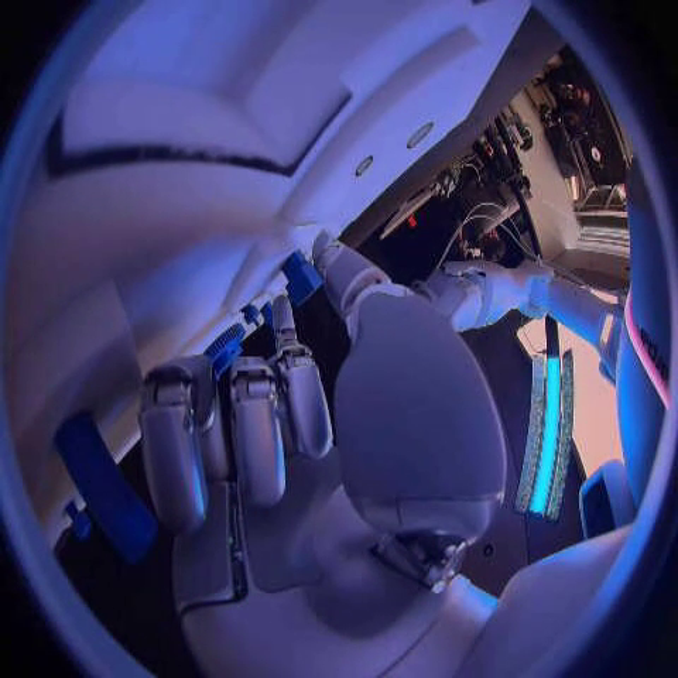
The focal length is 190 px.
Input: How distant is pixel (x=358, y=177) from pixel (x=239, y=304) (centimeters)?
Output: 9.6 centimeters
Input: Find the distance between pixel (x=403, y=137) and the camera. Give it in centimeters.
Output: 7.9 centimeters
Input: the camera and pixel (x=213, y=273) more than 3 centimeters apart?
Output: yes
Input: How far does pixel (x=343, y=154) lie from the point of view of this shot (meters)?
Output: 0.065 meters
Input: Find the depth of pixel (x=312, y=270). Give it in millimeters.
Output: 118 millimeters
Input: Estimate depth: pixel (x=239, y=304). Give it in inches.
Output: 4.5 inches
